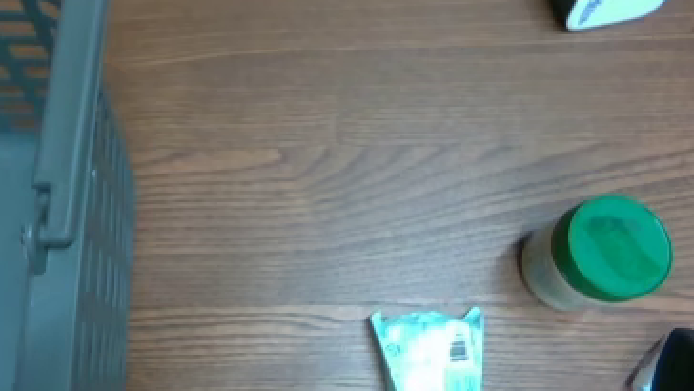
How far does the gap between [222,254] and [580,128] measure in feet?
1.01

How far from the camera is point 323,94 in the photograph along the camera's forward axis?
512 millimetres

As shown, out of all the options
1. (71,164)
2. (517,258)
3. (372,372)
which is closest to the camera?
(71,164)

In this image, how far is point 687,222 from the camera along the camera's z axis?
51.2cm

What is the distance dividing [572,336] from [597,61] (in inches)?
9.15

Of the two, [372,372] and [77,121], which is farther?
[372,372]

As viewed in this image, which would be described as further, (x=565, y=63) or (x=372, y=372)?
(x=565, y=63)

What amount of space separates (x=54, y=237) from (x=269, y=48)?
0.35 meters

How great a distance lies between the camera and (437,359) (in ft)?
1.44

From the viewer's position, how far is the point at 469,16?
1.795 feet

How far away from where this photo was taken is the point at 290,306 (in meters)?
0.46

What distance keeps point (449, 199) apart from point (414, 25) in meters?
0.16

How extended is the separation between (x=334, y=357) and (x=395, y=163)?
0.16 m

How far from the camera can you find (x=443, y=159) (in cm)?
50.7

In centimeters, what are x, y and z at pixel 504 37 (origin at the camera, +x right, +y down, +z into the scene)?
(13.5, -13.8, 54.4)

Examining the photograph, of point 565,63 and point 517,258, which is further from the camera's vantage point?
point 565,63

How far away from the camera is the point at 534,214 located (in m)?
0.50

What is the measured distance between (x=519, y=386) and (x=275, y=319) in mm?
180

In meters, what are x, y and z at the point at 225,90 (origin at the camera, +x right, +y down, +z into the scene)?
(-0.102, -0.087, 0.505)

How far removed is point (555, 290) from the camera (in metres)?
0.45

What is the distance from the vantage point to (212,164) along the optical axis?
48.5 centimetres

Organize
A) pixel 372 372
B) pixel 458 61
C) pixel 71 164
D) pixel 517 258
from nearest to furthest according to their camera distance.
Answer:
1. pixel 71 164
2. pixel 372 372
3. pixel 517 258
4. pixel 458 61

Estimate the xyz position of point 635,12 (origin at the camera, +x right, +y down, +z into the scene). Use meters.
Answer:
(0.245, -0.157, 0.545)
